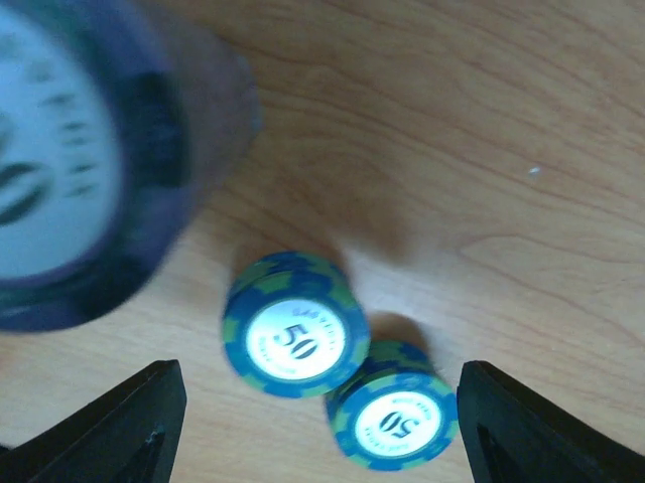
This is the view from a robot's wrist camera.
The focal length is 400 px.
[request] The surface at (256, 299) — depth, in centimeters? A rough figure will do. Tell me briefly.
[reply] Measured from the camera, the surface at (256, 299) is 10 cm away.
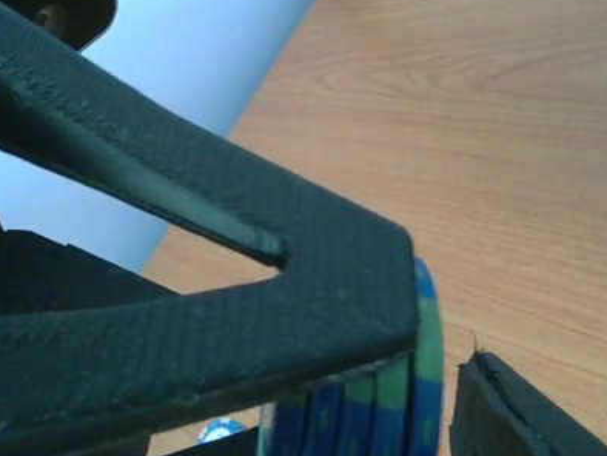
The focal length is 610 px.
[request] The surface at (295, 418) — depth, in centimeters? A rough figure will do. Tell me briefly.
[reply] Measured from the camera, the surface at (295, 418) is 7 cm away.
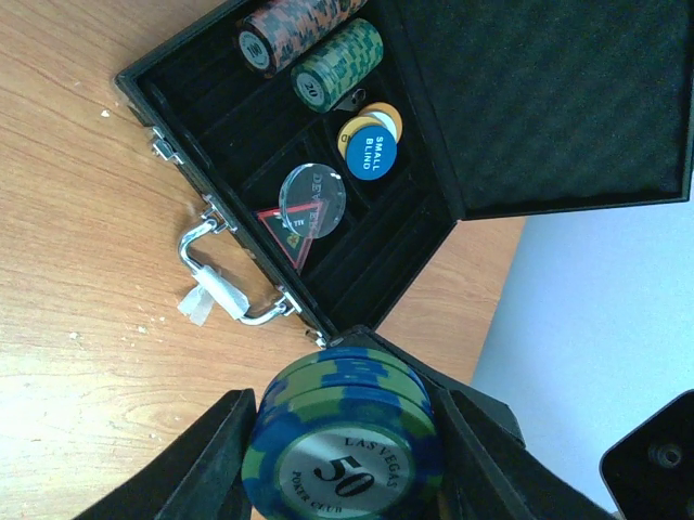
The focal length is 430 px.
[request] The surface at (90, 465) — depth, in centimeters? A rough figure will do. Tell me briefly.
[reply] Measured from the camera, the surface at (90, 465) is 29 cm away.
